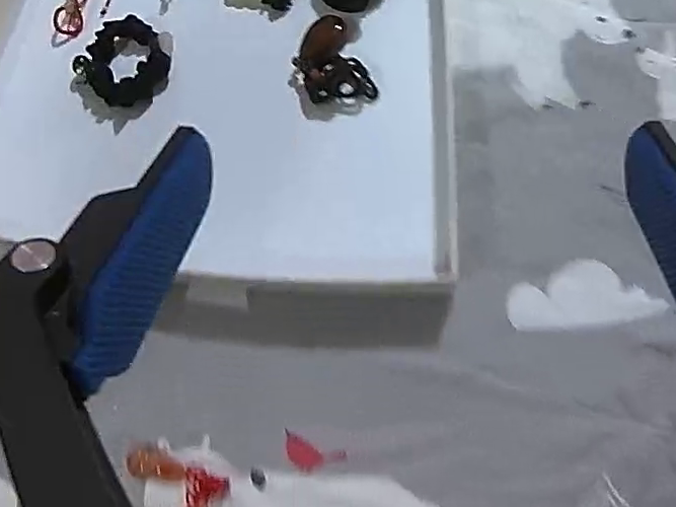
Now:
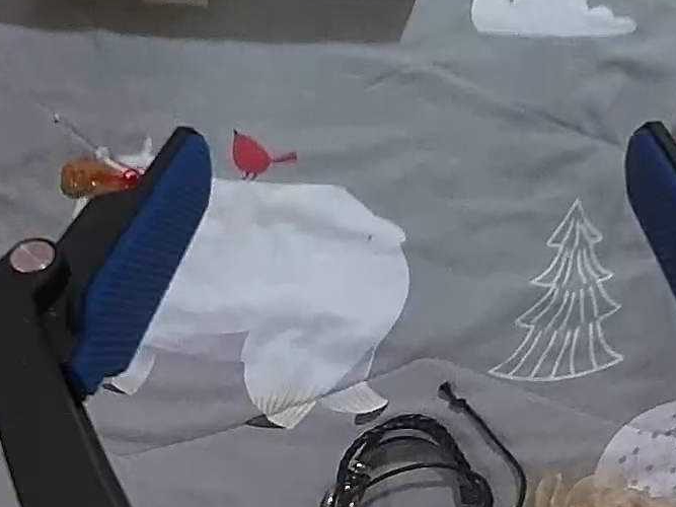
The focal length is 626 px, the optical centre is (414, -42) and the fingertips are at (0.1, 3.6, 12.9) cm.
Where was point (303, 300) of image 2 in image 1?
out of view
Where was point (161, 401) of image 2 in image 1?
out of view
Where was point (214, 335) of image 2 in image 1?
out of view
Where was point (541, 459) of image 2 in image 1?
out of view
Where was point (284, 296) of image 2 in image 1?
out of view
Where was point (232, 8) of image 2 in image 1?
[273, 312]
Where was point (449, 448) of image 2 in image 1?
out of view
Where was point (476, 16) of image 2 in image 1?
[512, 313]
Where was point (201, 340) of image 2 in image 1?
out of view
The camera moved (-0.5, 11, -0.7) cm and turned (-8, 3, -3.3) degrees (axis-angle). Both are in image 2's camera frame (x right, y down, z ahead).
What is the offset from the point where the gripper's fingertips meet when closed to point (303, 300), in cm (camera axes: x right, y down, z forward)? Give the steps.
Same point in image 1: out of view, so can't triangulate
Depth by eye ≈ 22.0 cm
Right of the camera ≈ -4.4 cm
Down from the camera ≈ 13.7 cm
Offset = (right, down, depth) - fingertips = (-4.4, 13.7, 22.0) - (0.1, 3.6, 12.9) = (-4.5, 10.1, 9.1) cm
Between the fingers? no
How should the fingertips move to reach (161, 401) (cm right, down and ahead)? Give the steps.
Same point in image 1: out of view, so can't triangulate
Depth by eye ≈ 18.9 cm
Right of the camera ≈ -10.2 cm
Down from the camera ≈ 17.8 cm
Offset = (right, down, depth) - fingertips = (-10.2, 17.8, 18.9) - (0.1, 3.6, 12.9) = (-10.3, 14.2, 6.0) cm
Between the fingers? no
